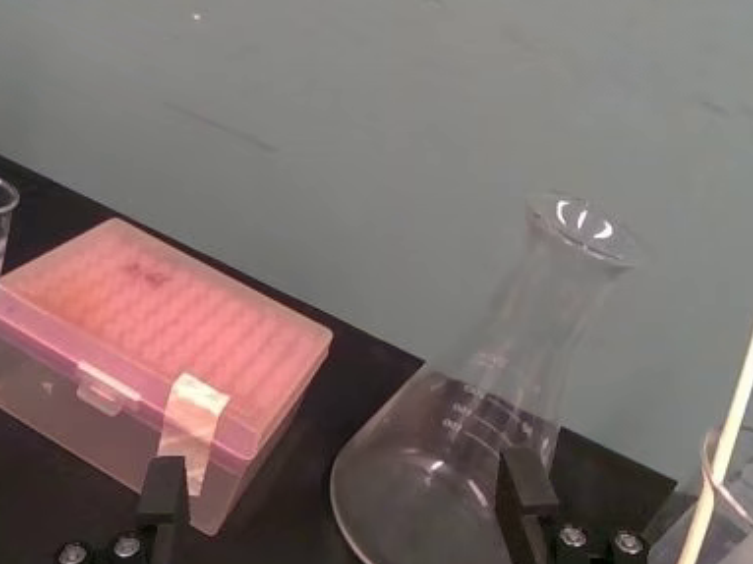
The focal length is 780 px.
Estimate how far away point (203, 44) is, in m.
0.70
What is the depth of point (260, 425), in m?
0.26
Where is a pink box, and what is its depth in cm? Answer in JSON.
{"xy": [128, 352], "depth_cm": 27.8}
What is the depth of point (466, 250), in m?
0.68
